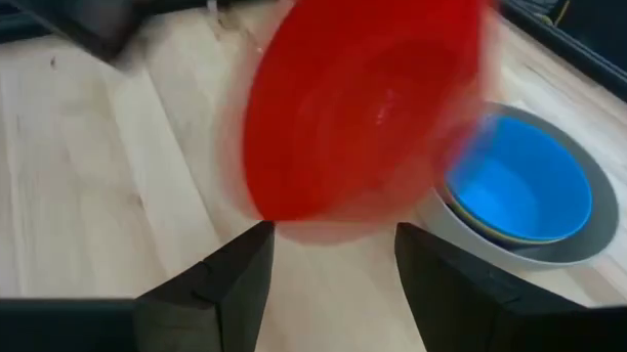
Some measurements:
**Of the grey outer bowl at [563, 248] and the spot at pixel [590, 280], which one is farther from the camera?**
The spot at pixel [590, 280]

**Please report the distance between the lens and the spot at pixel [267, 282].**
0.097 m

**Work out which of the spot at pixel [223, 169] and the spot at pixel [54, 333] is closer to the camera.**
The spot at pixel [54, 333]

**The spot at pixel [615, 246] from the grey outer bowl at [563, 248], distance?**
0.110 m

